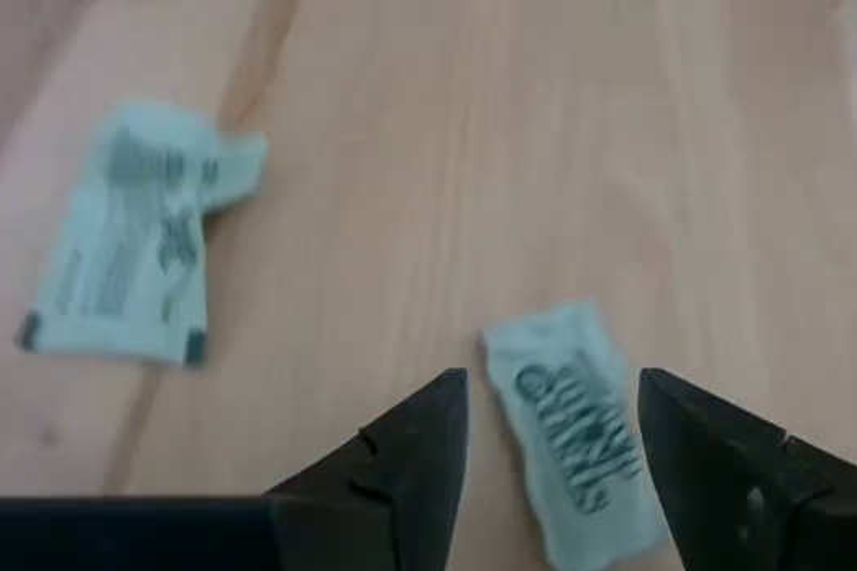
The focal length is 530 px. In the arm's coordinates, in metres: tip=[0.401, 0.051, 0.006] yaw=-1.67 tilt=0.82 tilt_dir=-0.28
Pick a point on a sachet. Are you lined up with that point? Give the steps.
Sachet: pixel (575, 433)
Going straight down, the gripper lands at: (538, 401)
Gap right in the image ≈ 0.008 m
Gap up in the image ≈ -0.006 m
Image right, in the arm's axes = (cos(yaw), sin(yaw)) = (cos(-1.67), sin(-1.67)) = (-0.099, -0.995)
Image up, in the arm's axes = (-sin(yaw), cos(yaw)) = (0.995, -0.099)
Move = gap right · image right + gap up · image up = 0.008 · (-0.099, -0.995) + (-0.006) · (0.995, -0.099) = (-0.007, -0.007) m
Goal = tip + move = (0.401, 0.051) + (-0.007, -0.007) = (0.394, 0.044) m
Distance to move = √((-0.007)² + (-0.007)²) = 0.010 m
Lined up (within 0.02 m)? 0.010 < 0.02, so yes
